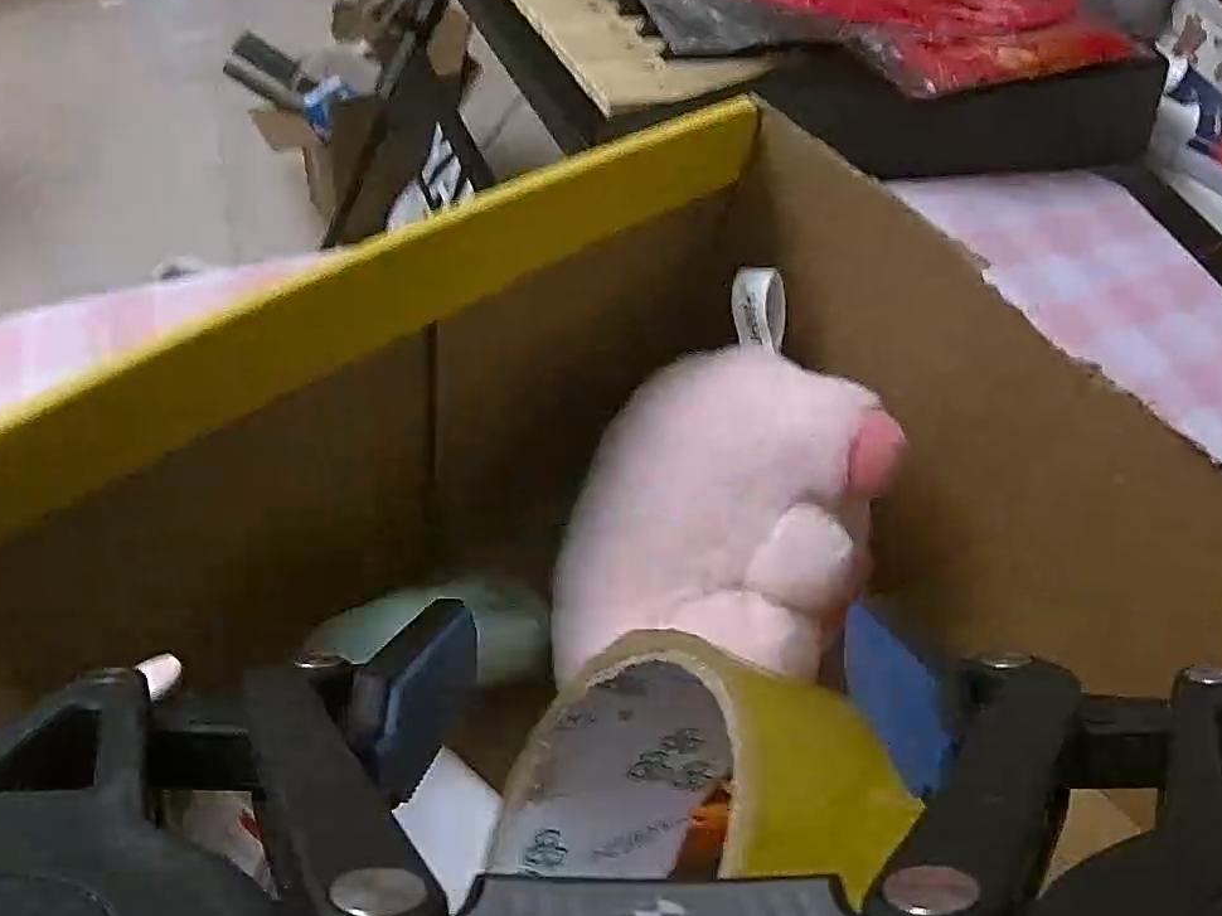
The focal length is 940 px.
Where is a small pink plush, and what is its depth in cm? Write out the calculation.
Position in the image: (718, 523)
Opposite edges: (582, 494), (865, 577)
Size in the image = sqrt((865 - 582)^2 + (577 - 494)^2) = 295 px
True size: about 6.8 cm
Depth = focal length * true size / size in the image = 940 * 6.8 / 295 = 21.7 cm
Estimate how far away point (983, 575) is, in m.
0.230
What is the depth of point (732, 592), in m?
0.198
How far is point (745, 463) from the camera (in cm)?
20.3
